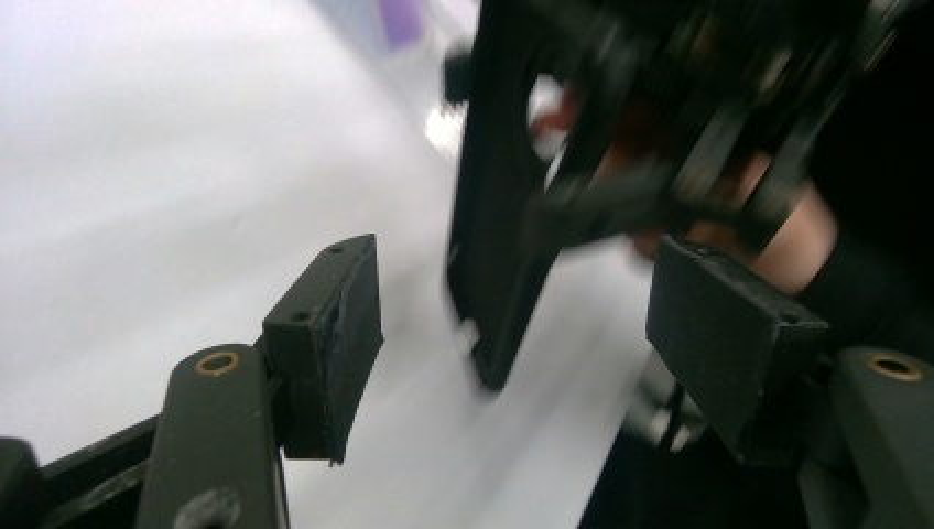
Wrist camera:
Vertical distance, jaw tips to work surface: 143 millimeters.
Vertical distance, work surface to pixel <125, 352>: 0 millimeters.
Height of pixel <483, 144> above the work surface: 119 millimeters.
